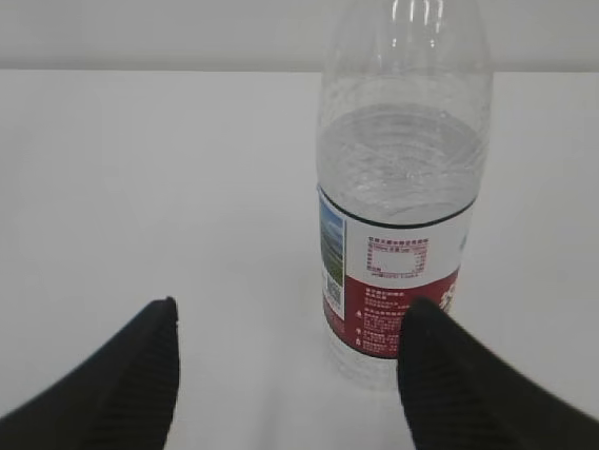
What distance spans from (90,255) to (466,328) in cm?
24.5

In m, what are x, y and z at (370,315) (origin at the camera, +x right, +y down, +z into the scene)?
(0.030, 0.039, 0.226)

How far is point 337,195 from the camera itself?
0.190m

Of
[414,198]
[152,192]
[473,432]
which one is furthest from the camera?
[152,192]

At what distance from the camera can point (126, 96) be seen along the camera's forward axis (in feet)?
1.612

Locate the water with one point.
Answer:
(398, 159)

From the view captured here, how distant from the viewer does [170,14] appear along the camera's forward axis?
49.8 cm

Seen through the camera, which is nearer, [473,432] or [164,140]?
[473,432]

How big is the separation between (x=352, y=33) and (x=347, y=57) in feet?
0.082

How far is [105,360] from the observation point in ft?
0.295

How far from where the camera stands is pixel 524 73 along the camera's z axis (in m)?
0.476

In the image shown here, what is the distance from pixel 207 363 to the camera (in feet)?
0.948

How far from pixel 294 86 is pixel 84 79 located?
0.216 m

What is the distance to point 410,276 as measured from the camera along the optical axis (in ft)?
0.668

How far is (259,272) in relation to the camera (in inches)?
13.07

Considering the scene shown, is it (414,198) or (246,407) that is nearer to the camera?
(414,198)

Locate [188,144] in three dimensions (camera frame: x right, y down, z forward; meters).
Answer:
(-0.093, -0.067, 0.432)

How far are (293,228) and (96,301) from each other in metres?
0.135
